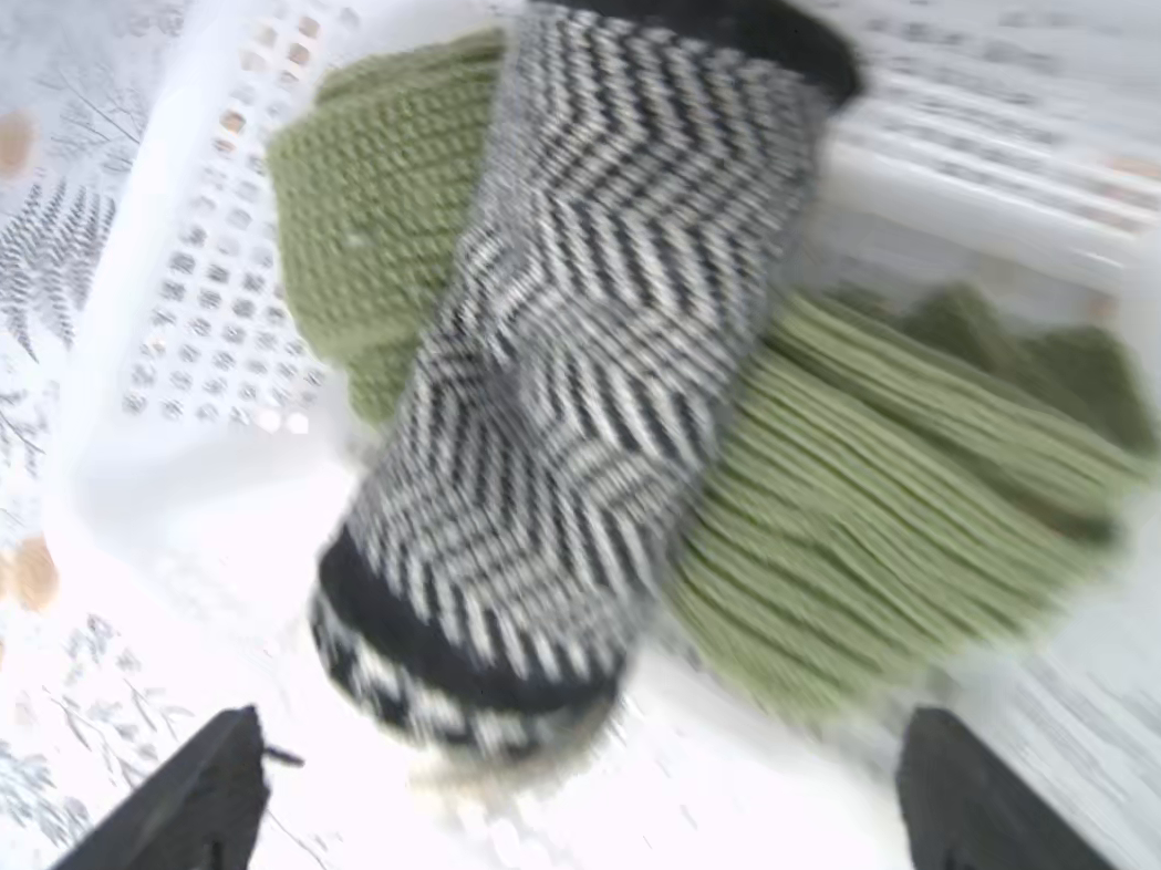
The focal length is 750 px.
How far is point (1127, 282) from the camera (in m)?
0.23
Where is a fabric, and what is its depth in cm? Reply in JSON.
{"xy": [669, 89], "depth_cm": 18.6}
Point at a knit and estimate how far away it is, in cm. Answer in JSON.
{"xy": [926, 472], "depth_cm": 19.5}
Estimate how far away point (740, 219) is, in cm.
18.5
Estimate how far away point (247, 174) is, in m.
0.28
